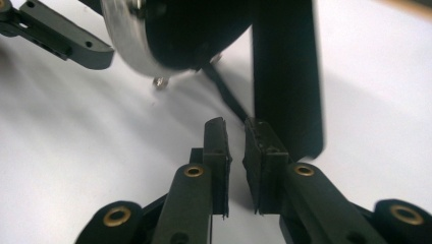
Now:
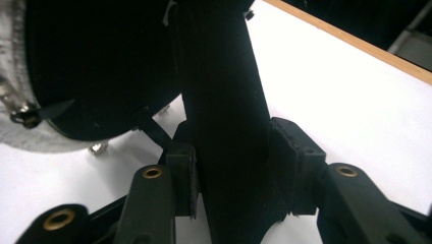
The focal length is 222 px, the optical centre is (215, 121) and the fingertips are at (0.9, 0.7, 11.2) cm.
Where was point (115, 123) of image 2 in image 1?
[182, 54]
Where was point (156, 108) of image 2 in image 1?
[213, 51]
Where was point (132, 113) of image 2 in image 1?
[195, 47]
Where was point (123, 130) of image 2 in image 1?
[185, 66]
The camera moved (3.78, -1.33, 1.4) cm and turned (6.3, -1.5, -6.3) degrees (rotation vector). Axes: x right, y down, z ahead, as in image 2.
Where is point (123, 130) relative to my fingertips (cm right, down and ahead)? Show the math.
In image 1: (185, 66)
Lens distortion: small
Without the rotation = (185, 66) rotated by (-6.3, 1.5, 6.3) degrees = (196, 89)
Disparity in x = 196 - 123 = 73 px
Pixels from centre = 196 - 215 = -19 px
Depth = (focal length * move right - pixels from centre * move ahead) / disparity = (222 * 3.78 - (-19) * 1.4) / 73 = (839.16 - (-26.6)) / 73 = 865.76 / 73 = 11.9 cm
Right of the camera = (x - centre x) * depth / focal length = (123 - 215) * 11.9 / 222 = -4.9 cm
Down from the camera = (y - centre y) * depth / focal length = (130 - 121) * 11.9 / 222 = 0.5 cm
Offset = (right, down, depth) - fingertips = (-4.9, 0.5, 11.9) - (0.9, 0.7, 11.2) = (-5.8, -0.2, 0.7) cm
Would the fingertips close on that exact spot? no
